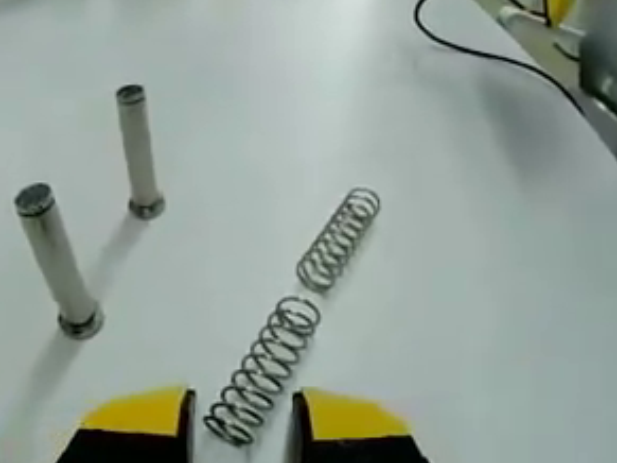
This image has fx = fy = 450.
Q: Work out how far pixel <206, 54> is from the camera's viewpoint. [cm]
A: 33.5 centimeters
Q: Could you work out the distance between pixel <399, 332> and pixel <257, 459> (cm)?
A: 6.7 centimeters
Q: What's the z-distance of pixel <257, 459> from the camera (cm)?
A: 11.8 centimeters
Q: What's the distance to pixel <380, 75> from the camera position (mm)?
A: 326 millimeters
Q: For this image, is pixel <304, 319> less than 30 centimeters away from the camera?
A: yes
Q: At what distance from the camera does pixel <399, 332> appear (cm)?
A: 15.6 centimeters
